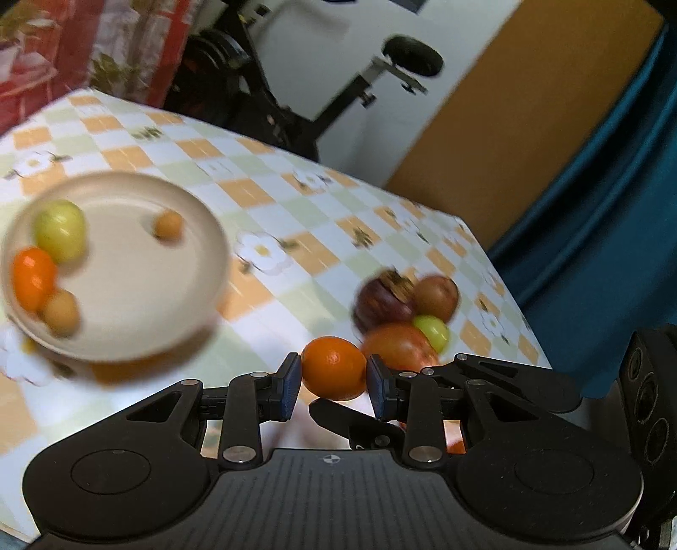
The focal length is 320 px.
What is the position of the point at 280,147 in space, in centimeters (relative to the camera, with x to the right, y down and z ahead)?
(-18.2, -49.0, 103.9)

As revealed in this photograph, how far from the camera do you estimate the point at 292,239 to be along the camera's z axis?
341 millimetres

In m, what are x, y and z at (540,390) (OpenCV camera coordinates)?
(0.136, 0.068, 0.165)

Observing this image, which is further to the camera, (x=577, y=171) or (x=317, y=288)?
(x=577, y=171)

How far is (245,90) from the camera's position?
0.98 m

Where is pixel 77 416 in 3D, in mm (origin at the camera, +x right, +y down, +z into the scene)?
(-152, 78, 131)

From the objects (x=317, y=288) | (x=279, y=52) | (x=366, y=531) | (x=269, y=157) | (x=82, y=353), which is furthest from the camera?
(x=279, y=52)

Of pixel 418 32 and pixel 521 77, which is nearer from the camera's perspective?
pixel 521 77

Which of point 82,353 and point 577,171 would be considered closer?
point 82,353

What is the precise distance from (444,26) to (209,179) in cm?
116.4

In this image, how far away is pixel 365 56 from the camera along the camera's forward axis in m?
1.01

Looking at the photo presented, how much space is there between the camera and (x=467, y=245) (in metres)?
0.62

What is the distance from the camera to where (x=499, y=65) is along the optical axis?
18.96 inches

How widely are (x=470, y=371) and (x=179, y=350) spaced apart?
200 millimetres

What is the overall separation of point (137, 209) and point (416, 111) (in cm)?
118.5

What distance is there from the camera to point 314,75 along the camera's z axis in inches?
43.25

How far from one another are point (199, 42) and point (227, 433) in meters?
1.29

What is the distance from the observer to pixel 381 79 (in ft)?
3.46

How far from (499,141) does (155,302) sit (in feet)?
2.34

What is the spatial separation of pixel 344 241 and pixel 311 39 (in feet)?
3.75

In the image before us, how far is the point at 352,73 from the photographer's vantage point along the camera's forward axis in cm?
106.3

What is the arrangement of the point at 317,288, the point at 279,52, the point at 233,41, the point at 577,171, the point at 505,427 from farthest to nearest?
the point at 279,52, the point at 233,41, the point at 577,171, the point at 317,288, the point at 505,427

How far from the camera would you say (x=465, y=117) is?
579mm
